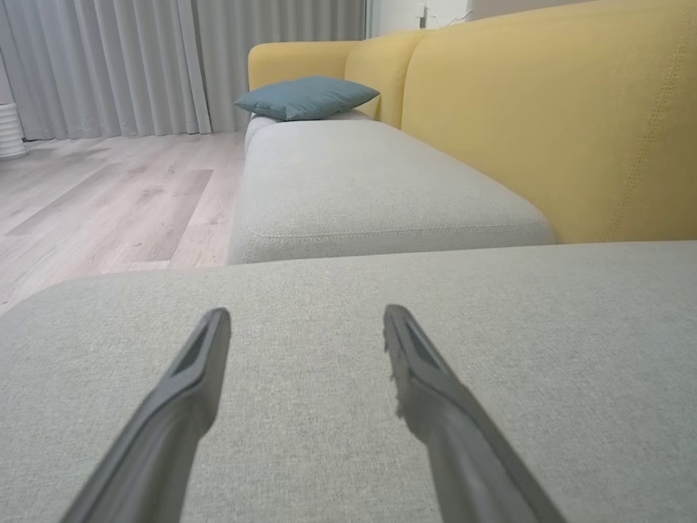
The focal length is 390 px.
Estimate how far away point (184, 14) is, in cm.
308.2
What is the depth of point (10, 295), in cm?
111.3
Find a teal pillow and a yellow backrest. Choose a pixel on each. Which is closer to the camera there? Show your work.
Teal pillow: pixel (313, 97), depth ≈ 159.2 cm
Yellow backrest: pixel (625, 105), depth ≈ 55.7 cm
Comparison: 55.7 < 159.2
Closer to the camera: yellow backrest
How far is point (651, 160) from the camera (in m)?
0.551
